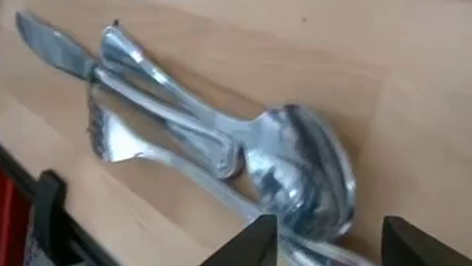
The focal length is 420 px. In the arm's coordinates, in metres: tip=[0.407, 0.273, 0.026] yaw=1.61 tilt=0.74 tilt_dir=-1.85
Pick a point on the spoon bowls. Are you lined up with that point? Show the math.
Spoon bowls: at (303, 181)
Going straight down, the gripper lands at: (386, 207)
Offset right in the picture ≈ -0.023 m
Offset up in the picture ≈ 0.006 m
Picture right, in the arm's axes = (cos(yaw), sin(yaw)) = (cos(1.61), sin(1.61)) = (-0.039, 0.999)
Picture up, in the arm's axes = (-sin(yaw), cos(yaw)) = (-0.999, -0.039)
Move = offset right * picture right + offset up * picture up = -0.023 * (-0.039, 0.999) + 0.006 * (-0.999, -0.039) = (-0.005, -0.023) m
New position = tip + move = (0.407, 0.273) + (-0.005, -0.023) = (0.402, 0.250) m
Length of the move = sqrt((-0.005)^2 + (-0.023)^2) = 0.024 m
Lined up (within 0.02 m)? 0.024 >= 0.02, so no
